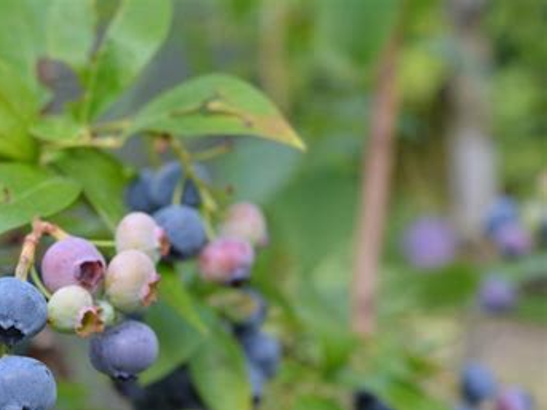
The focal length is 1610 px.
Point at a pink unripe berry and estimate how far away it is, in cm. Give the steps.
Position in the image: (72, 265)
Endpoints: (40, 265), (104, 265)
Size in pixels = 104 - 40 = 64 px
Actual size ≈ 1.3 cm
Depth = focal length × actual size / size in pixels = 1610 × 1.3 / 64 = 32.7 cm
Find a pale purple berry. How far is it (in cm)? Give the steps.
Position in the image: (123, 350)
Endpoints: (91, 361), (157, 339)
Size in pixels = √((157 - 91)² + (361 - 339)²) = 70 px
Actual size ≈ 1.4 cm
Depth = focal length × actual size / size in pixels = 1610 × 1.4 / 70 = 32.2 cm
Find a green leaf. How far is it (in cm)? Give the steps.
Position in the image: (216, 112)
Endpoints: (145, 106), (286, 120)
Size in pixels = √((286 - 145)² + (120 - 106)²) = 142 px
Actual size ≈ 3.4 cm
Depth = focal length × actual size / size in pixels = 1610 × 3.4 / 142 = 38.5 cm
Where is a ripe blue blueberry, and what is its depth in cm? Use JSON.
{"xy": [16, 391], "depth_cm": 30.6}
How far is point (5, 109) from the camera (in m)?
0.378
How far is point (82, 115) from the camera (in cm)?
40.2
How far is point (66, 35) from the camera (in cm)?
41.5
